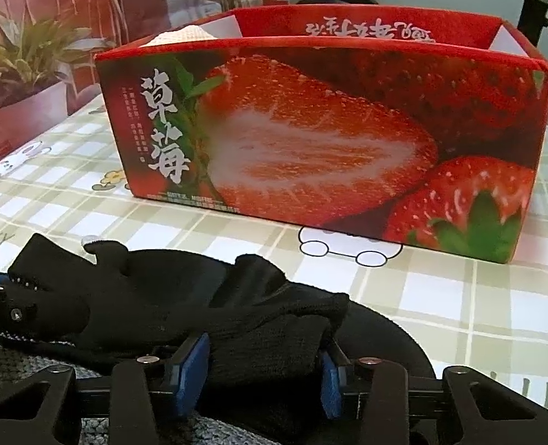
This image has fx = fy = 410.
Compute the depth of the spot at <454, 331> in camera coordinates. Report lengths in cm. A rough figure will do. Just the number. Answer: 20
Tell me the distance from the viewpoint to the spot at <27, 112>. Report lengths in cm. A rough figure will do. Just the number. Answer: 57
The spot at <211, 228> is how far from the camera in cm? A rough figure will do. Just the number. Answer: 30
